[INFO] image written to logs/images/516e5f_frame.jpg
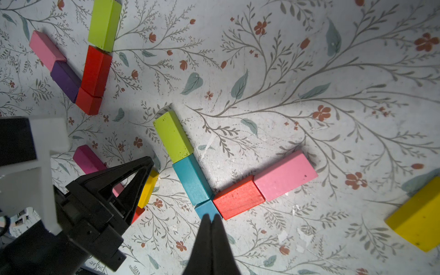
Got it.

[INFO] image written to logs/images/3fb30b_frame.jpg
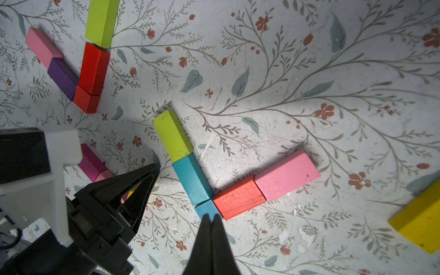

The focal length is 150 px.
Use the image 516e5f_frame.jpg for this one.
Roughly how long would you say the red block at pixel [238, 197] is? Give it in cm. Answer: Approx. 5.8cm.
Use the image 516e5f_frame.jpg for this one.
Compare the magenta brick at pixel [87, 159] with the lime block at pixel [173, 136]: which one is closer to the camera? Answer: The lime block.
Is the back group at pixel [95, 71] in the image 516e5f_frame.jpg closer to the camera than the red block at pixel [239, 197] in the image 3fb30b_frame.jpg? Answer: No.
